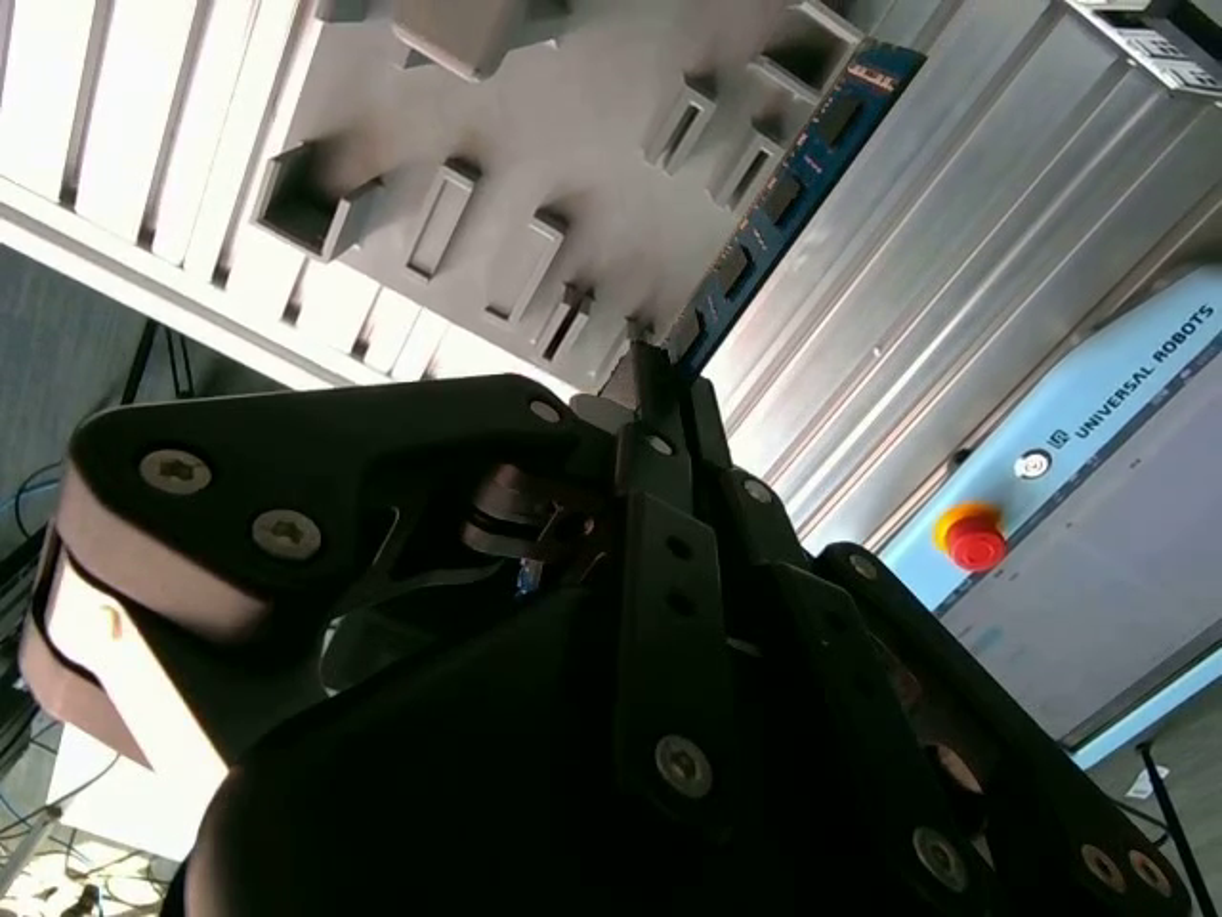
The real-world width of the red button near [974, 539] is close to 2.9 centimeters.
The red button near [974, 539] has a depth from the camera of 39.4 centimeters.
